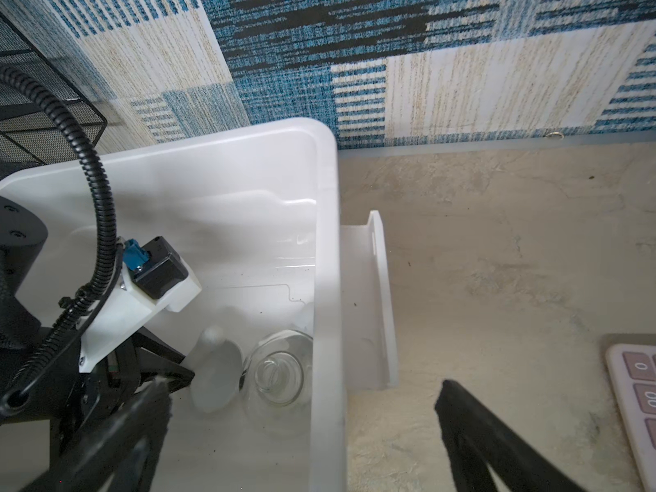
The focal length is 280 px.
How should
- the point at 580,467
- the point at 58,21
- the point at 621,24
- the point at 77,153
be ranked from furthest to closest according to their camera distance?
the point at 58,21 > the point at 621,24 > the point at 580,467 > the point at 77,153

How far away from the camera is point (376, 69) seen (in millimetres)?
355

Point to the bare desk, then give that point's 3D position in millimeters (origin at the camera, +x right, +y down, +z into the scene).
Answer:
(511, 255), at (190, 9, 308)

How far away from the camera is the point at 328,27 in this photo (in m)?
0.322

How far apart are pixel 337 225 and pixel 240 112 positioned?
35.8 cm

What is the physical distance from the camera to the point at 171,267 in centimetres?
18.1

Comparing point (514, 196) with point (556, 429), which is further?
point (514, 196)

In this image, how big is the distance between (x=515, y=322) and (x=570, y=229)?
0.119m

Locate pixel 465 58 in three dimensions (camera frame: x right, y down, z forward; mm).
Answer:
(158, -204, 335)

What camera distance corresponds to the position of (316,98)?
15.46 inches

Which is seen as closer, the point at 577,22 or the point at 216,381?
the point at 216,381

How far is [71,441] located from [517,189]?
465 mm

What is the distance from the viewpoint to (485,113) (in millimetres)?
386

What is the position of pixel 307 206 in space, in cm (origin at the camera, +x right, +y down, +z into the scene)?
(-2.0, -3.3, 25.1)

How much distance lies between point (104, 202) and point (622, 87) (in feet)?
1.690

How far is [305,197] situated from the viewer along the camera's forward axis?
0.796 ft

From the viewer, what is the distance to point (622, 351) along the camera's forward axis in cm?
24.5

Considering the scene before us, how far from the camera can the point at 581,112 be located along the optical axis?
37.0 cm
